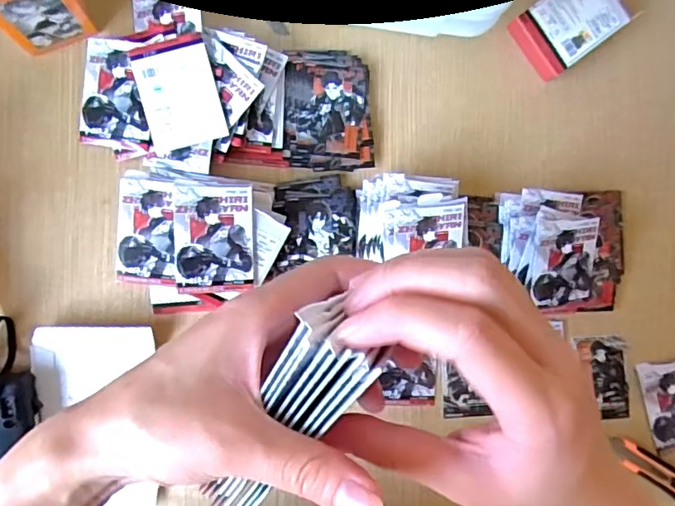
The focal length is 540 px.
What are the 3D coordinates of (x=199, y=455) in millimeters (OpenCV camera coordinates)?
(-49, 72, 192)

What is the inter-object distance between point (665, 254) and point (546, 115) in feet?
0.732

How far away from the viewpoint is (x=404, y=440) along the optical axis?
208mm

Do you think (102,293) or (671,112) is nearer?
(102,293)

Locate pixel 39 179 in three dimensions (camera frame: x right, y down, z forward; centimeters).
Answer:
(-30.8, -7.6, 55.8)

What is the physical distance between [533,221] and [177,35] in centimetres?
41.8

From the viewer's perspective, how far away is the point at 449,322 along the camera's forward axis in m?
0.171

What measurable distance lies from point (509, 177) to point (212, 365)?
1.626ft

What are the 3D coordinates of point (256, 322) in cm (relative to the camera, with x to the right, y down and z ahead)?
(-3.3, 2.8, 21.9)

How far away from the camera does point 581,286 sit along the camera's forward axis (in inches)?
23.50

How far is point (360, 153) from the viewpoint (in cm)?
59.1

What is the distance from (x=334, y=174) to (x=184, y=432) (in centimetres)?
43.0

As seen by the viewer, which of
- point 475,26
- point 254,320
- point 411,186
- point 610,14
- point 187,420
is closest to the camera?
point 187,420

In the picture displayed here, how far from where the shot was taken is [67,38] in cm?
54.8

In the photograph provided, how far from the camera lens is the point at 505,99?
24.68 inches

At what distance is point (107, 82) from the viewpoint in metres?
0.547

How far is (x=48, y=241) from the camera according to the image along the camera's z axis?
0.555m

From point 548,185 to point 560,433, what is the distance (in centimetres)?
50.5

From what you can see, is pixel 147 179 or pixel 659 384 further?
pixel 659 384

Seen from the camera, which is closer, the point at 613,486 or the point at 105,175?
the point at 613,486

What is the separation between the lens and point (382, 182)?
56.0 cm

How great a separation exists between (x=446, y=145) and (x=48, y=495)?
520mm

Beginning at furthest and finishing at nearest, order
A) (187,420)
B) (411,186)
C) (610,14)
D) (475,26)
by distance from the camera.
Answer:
(610,14)
(411,186)
(475,26)
(187,420)
